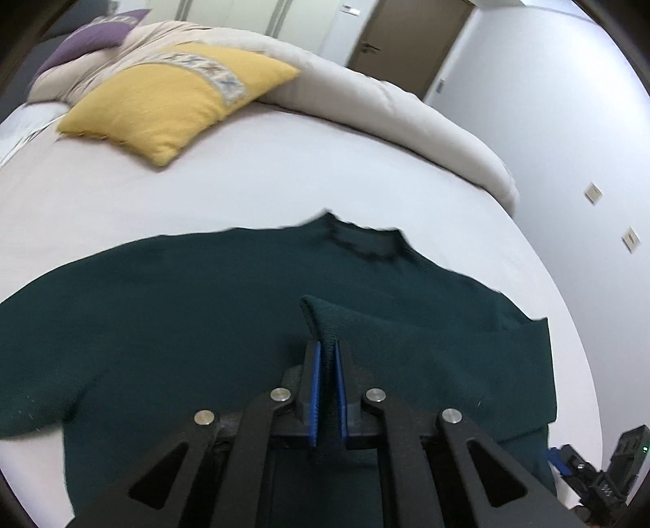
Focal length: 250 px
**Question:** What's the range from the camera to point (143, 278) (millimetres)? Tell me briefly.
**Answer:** Roughly 166 millimeters.

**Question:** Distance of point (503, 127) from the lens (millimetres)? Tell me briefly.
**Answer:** Roughly 1317 millimeters.

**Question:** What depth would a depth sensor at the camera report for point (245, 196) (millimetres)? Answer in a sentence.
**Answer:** The camera is 276 millimeters from point (245, 196).

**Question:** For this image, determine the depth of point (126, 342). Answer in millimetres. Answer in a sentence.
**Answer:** The depth is 132 millimeters.

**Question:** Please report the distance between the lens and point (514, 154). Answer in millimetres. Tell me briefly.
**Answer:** Looks like 1269 millimeters.

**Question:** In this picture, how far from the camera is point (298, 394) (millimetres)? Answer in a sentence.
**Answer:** It's 79 millimeters away.

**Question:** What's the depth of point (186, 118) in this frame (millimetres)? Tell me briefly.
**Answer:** About 265 millimeters.

